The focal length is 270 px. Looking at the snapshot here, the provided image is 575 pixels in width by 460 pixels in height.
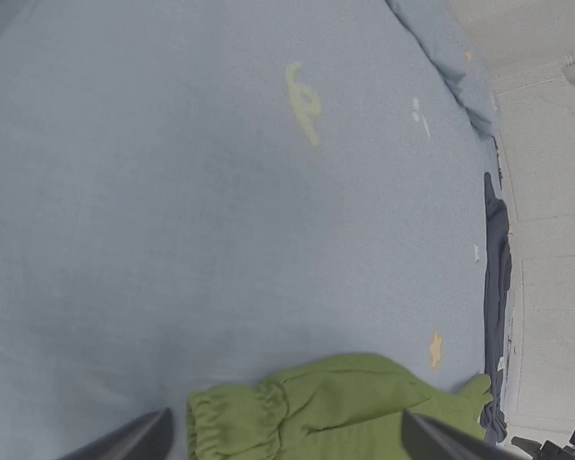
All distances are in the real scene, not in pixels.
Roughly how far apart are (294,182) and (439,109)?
351mm

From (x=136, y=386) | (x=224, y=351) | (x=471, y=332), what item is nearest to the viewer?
(x=136, y=386)

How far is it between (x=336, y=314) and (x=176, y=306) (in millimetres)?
79

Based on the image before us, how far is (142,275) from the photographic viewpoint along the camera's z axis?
0.244 feet

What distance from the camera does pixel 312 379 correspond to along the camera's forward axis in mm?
101

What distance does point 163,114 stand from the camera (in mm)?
89

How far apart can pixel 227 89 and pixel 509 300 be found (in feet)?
3.025

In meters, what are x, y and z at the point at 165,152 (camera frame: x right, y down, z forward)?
(-0.041, -0.028, 0.088)

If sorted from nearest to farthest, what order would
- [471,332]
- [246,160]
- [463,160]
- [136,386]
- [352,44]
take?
[136,386], [246,160], [352,44], [471,332], [463,160]

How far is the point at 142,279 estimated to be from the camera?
0.244ft

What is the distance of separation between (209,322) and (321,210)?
0.077 m

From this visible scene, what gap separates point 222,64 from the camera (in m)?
0.111

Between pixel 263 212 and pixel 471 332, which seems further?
pixel 471 332

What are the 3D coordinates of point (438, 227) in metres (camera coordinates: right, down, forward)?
(0.150, -0.007, 0.250)

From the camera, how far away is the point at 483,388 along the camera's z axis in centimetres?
27.4

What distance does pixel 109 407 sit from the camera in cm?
5.7

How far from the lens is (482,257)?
15.64 inches

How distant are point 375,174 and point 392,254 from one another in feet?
0.179

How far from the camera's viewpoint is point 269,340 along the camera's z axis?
0.099m

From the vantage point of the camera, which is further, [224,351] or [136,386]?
[224,351]

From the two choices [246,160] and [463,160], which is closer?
[246,160]

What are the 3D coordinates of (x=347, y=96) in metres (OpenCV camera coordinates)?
(0.040, -0.091, 0.176)

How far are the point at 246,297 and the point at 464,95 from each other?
2.092ft
